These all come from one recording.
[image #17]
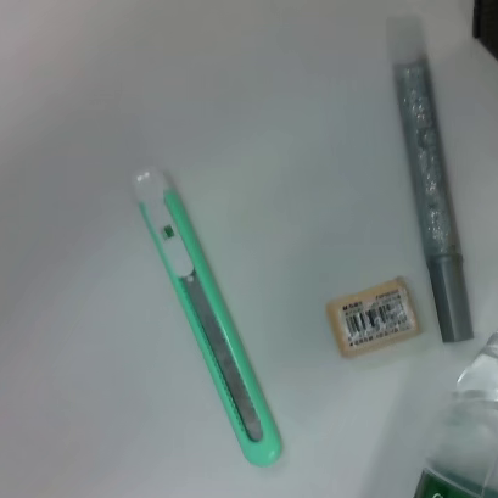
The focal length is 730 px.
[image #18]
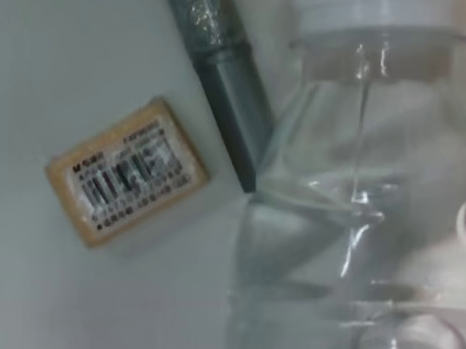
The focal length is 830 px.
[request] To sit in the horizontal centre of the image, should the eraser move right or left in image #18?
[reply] Right.
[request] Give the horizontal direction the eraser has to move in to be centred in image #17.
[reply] Left.
